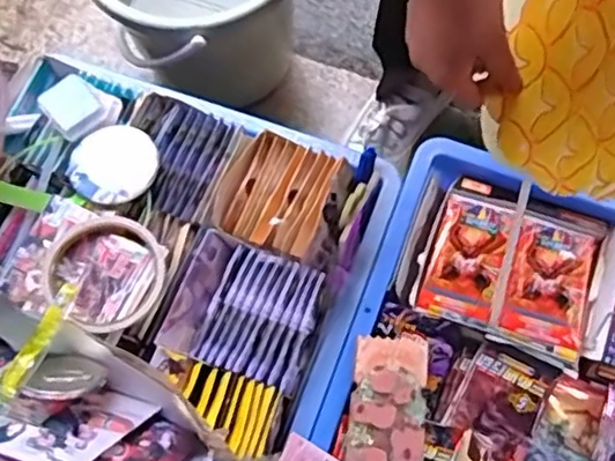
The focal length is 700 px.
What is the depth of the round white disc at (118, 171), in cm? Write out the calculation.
Edges: (67, 166), (159, 166)
Actual size ≈ 7.8 cm
Size in the image = 159 - 67 = 92 px
Depth = focal length × actual size / size in the image = 700 × 7.8 / 92 = 59.3 cm
